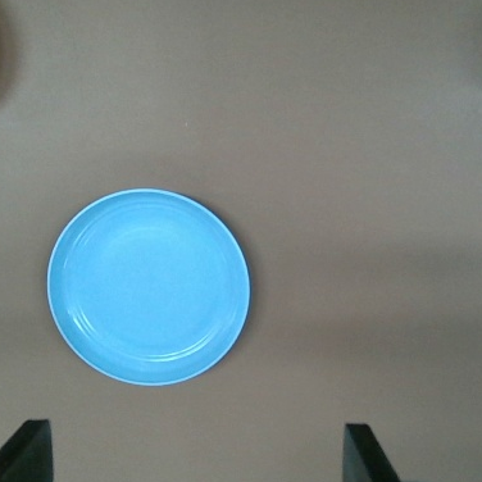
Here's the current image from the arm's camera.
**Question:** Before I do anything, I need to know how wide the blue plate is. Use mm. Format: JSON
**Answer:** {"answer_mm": 201}

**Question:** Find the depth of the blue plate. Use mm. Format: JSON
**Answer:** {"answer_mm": 505}

